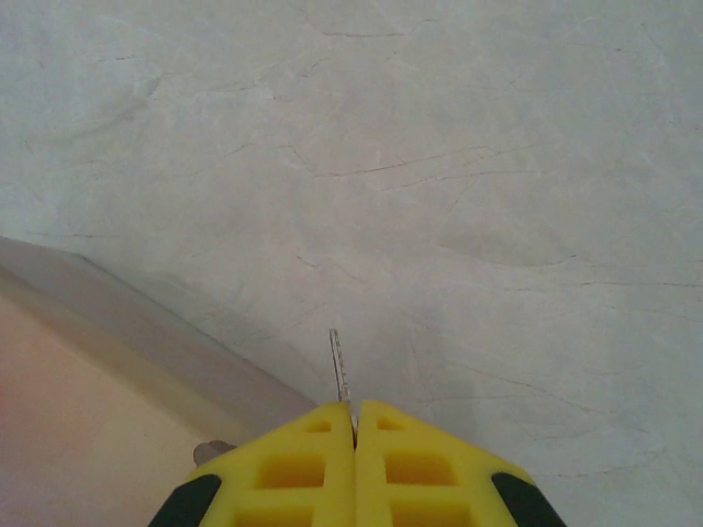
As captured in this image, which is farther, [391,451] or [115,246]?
[115,246]

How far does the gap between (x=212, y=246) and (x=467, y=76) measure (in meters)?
0.14

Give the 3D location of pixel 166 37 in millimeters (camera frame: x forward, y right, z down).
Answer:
(212, -89, -112)

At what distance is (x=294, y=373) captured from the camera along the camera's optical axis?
0.18m

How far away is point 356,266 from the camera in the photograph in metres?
0.18

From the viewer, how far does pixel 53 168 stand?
0.21 meters

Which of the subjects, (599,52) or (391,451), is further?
(599,52)

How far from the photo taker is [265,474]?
0.07 m

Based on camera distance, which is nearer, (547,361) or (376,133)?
(547,361)

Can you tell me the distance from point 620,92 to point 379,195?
10.8cm

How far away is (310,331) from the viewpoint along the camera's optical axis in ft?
0.59

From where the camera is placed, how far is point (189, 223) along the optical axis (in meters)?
0.19

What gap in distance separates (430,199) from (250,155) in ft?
0.27

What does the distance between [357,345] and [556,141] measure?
0.387ft

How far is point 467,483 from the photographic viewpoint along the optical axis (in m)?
0.06

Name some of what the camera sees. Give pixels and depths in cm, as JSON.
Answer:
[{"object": "key", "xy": [341, 373], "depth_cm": 17.2}]

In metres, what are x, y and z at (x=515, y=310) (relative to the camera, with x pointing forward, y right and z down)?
(0.170, 0.067, 0.018)

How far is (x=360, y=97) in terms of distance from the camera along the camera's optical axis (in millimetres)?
193
